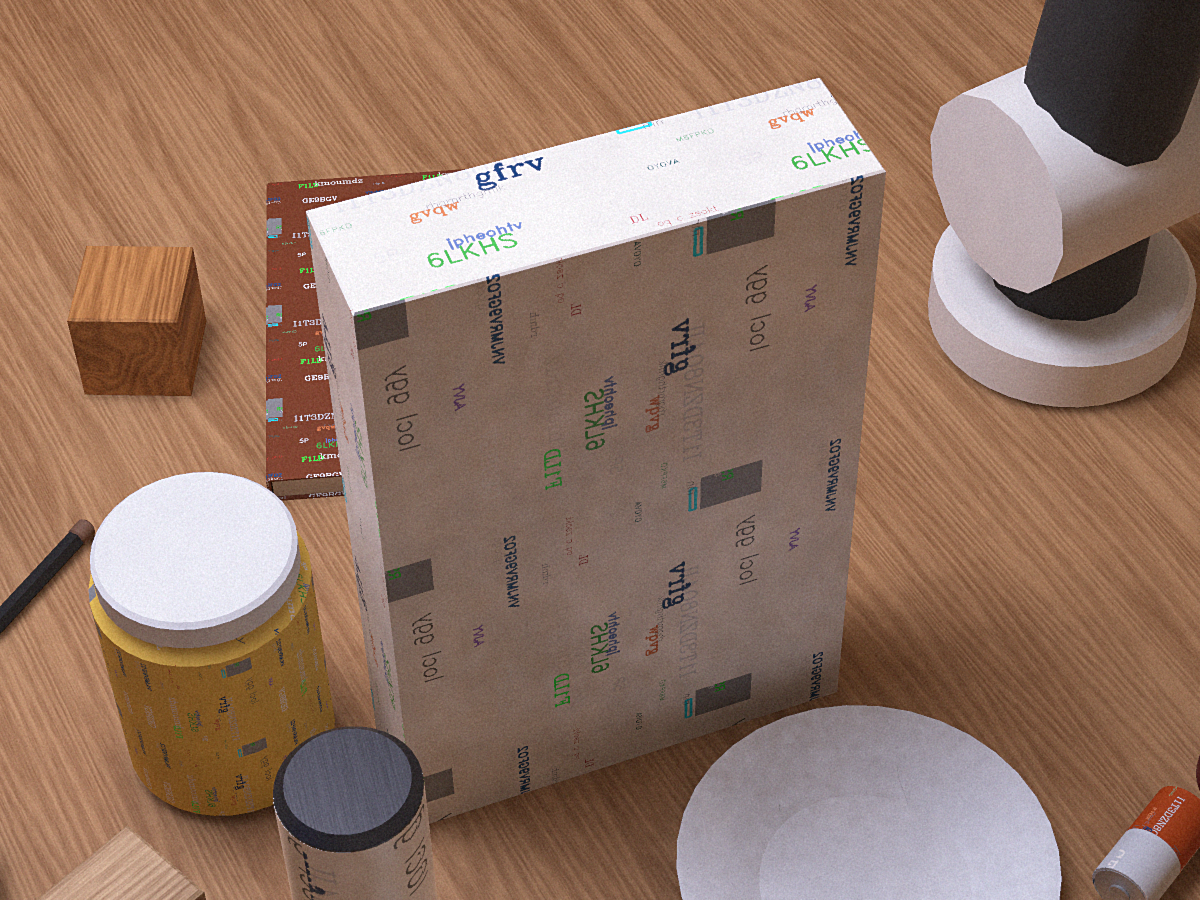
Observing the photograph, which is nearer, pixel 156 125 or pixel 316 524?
pixel 316 524

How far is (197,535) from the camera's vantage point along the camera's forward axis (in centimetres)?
95.4

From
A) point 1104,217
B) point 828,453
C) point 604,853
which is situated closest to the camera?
point 828,453

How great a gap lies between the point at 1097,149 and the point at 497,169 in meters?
0.34

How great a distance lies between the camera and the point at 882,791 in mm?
1014

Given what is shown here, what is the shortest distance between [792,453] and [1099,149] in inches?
9.58

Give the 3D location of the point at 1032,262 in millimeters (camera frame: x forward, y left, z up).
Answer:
(1105, -193, 84)

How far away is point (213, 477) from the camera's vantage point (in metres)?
0.97

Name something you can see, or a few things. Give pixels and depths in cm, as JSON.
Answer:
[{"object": "jar", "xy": [209, 638], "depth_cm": 93.1}, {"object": "box", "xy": [603, 435], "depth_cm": 88.1}]

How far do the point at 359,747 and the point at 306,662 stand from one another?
109 millimetres

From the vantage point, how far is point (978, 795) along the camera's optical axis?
100.2cm

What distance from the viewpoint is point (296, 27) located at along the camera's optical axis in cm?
137.0

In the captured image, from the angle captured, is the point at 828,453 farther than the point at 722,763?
No

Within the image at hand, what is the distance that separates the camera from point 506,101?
1324 millimetres

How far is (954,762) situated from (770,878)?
0.09m

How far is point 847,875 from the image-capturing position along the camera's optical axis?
988 mm

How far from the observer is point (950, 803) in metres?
1.00

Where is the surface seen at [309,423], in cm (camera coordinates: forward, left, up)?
(114.6, 13.5, 1.2)
